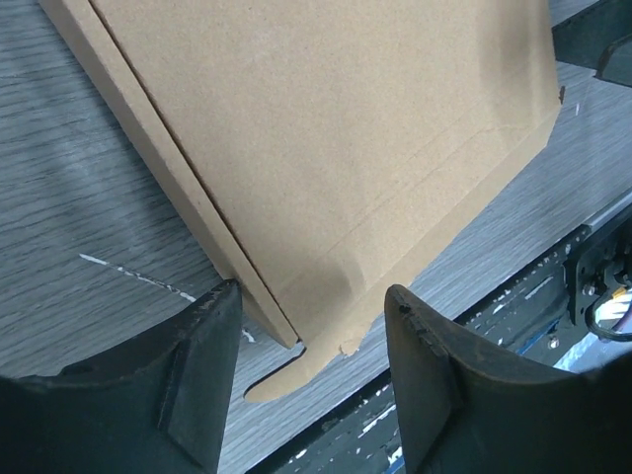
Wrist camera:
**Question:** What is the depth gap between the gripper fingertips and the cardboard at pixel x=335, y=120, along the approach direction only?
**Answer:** 5.1 cm forward.

